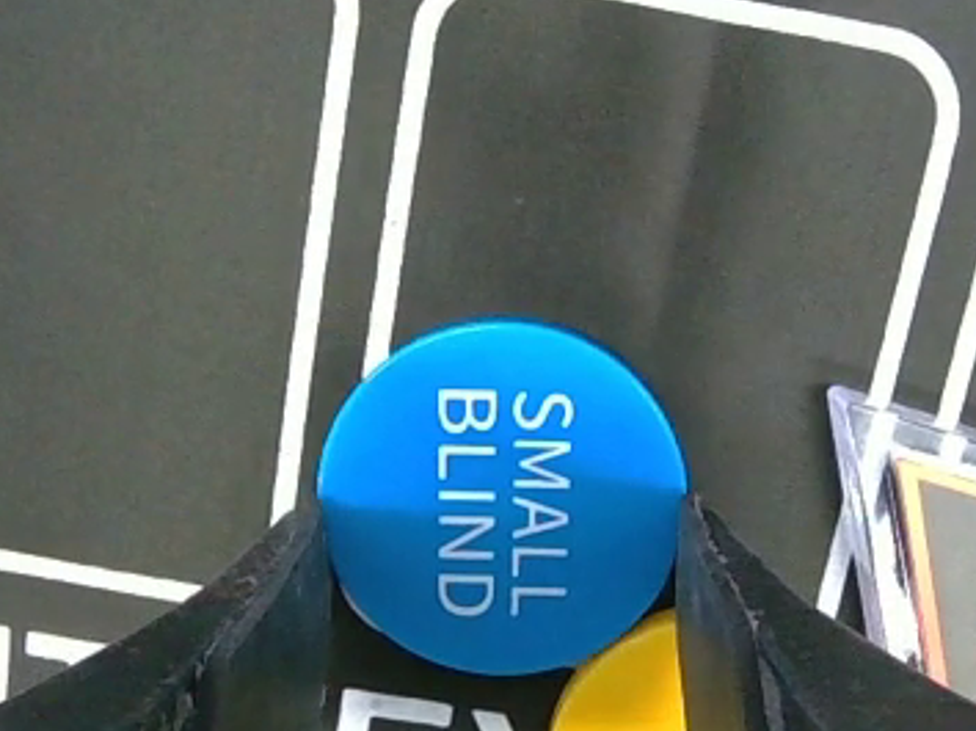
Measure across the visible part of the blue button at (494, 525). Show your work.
True size: about 5.0 cm
Edges: (469, 671), (529, 324)
Size in the image = sqrt((529 - 469)^2 + (671 - 324)^2) = 352 px
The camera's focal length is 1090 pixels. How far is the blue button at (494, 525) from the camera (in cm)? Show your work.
Depth = focal length * true size / size in the image = 1090 * 5.0 / 352 = 15.5 cm
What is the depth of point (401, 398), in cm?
14.2
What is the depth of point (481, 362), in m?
0.141
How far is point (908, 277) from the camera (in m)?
0.145
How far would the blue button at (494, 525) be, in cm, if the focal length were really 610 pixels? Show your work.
Depth = focal length * true size / size in the image = 610 * 5.0 / 352 = 8.7 cm
